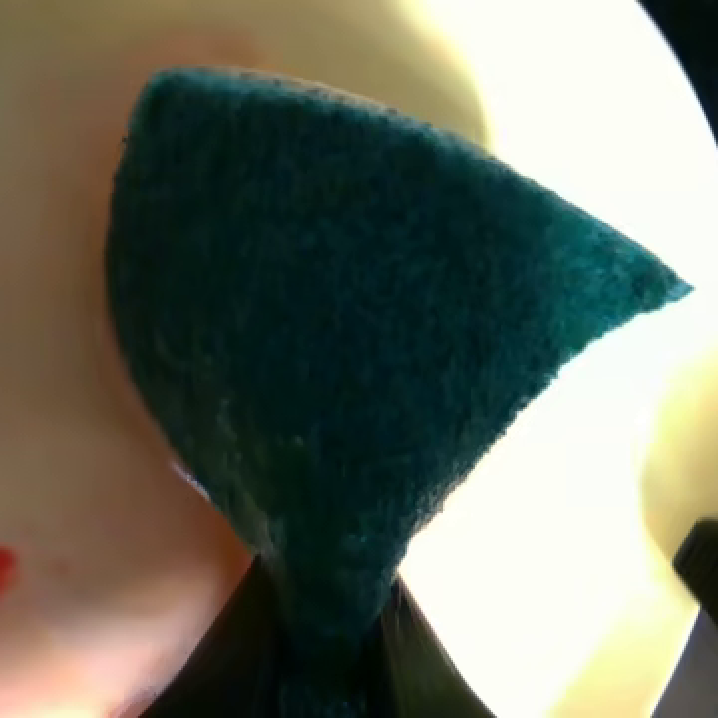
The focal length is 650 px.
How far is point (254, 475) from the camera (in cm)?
7.8
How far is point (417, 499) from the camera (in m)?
0.078
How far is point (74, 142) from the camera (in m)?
0.088
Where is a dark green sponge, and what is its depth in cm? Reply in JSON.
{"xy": [361, 288], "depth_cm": 7.5}
